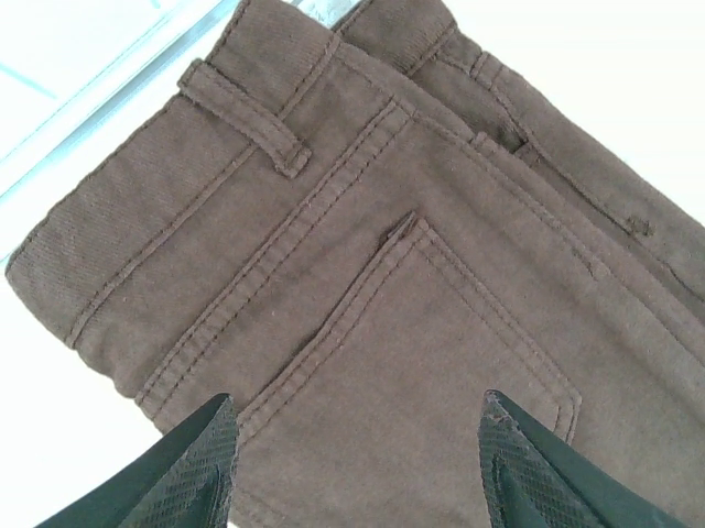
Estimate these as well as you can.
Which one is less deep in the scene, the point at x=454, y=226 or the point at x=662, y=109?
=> point at x=454, y=226
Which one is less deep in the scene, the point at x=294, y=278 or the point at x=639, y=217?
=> point at x=294, y=278
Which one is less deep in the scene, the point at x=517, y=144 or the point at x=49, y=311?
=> point at x=49, y=311
